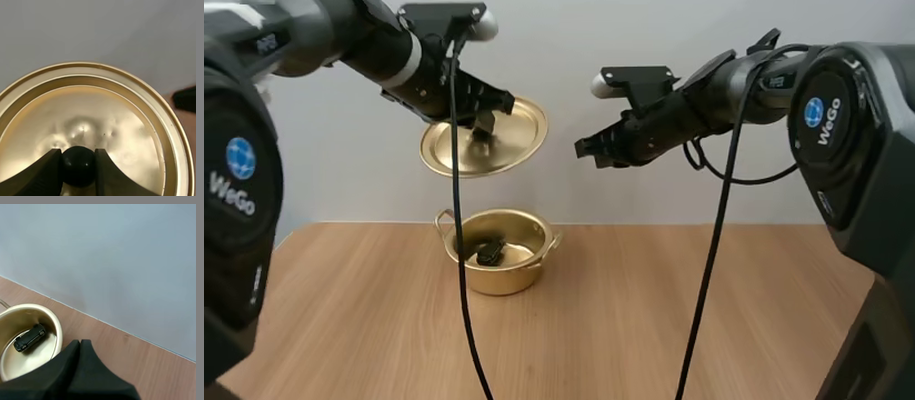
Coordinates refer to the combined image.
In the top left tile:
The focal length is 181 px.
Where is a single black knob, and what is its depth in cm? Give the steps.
Location: (79, 166)
Edges: (78, 146), (78, 187)
Size in pixels = 187 - 146 = 41 px
Actual size ≈ 2.6 cm
Depth = focal length * actual size / size in pixels = 181 * 2.6 / 41 = 11.5 cm
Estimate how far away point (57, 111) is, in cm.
15.1
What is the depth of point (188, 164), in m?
0.135
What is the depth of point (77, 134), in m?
0.146
